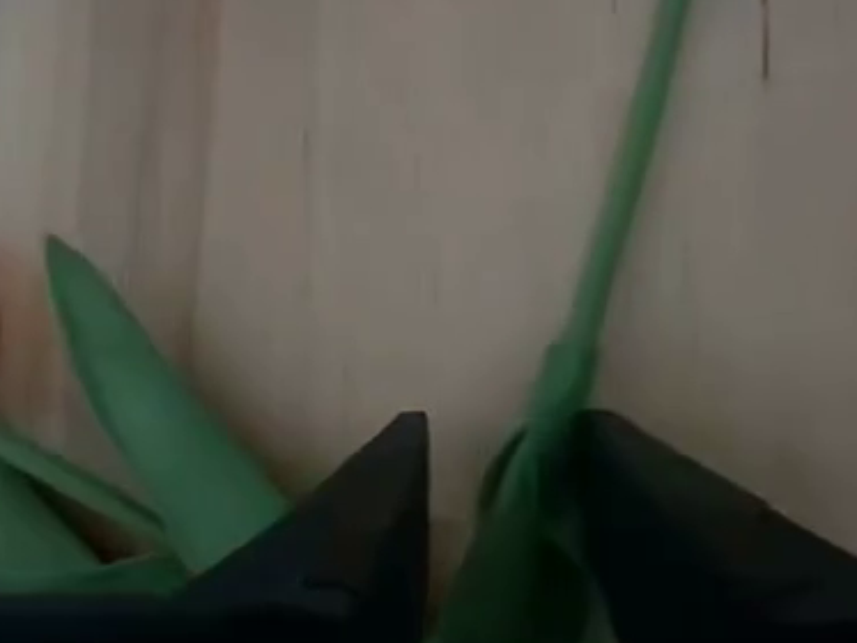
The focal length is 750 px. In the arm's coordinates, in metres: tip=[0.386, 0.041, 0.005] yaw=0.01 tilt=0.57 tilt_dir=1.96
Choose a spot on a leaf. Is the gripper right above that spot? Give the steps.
Leaf: pixel (511, 517)
Spot straight below the gripper: (517, 453)
Offset right in the image ≈ 0.000 m
Offset up in the image ≈ -0.009 m
Image right, in the arm's axes = (cos(yaw), sin(yaw)) = (cos(0.01), sin(0.01)) = (1.000, 0.010)
Image up, in the arm's axes = (-sin(yaw), cos(yaw)) = (-0.010, 1.000)
Move = offset right × image right + offset up × image up = 0.000 × (1.000, 0.010) + (-0.009) × (-0.010, 1.000) = (0.000, -0.009) m
New position = tip + move = (0.386, 0.041) + (0.000, -0.009) = (0.386, 0.032) m
Distance to move = √(0.000² + (-0.009)²) = 0.009 m
Lined up (within 0.02 m)? 0.009 < 0.02, so yes
